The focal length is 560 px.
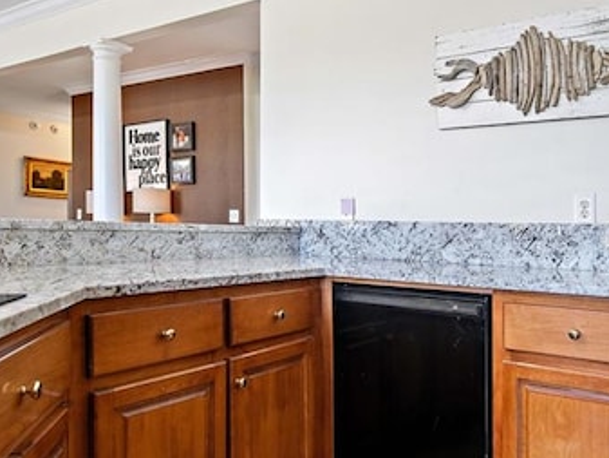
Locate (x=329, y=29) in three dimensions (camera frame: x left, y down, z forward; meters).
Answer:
(-0.13, -0.91, 2.58)

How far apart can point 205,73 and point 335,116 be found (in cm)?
295

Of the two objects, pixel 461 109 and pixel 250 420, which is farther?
pixel 461 109

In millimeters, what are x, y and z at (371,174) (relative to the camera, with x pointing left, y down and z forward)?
(-303, -237, 2425)

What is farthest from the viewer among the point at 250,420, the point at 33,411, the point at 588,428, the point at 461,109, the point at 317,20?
the point at 317,20

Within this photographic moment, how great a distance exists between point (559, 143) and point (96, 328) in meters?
1.59

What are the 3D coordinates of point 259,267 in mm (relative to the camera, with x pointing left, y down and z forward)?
(142, 131, 1946)

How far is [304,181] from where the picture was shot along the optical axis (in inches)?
105

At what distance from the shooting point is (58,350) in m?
1.24

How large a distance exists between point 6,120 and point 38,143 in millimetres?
435

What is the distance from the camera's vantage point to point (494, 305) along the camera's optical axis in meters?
1.54

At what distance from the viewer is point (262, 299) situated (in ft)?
5.81

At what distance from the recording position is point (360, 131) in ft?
8.11

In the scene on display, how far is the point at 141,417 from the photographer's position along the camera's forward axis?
4.77 feet

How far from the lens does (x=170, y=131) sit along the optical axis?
5421 mm

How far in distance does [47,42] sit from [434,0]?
2.89 metres

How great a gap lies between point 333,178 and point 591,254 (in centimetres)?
118

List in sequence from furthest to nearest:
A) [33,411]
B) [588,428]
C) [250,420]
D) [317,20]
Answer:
[317,20] → [250,420] → [588,428] → [33,411]

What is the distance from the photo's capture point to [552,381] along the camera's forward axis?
1.44 m

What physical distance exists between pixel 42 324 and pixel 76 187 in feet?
18.6

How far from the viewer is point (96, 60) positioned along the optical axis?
12.2 feet

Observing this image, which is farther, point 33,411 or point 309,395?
point 309,395
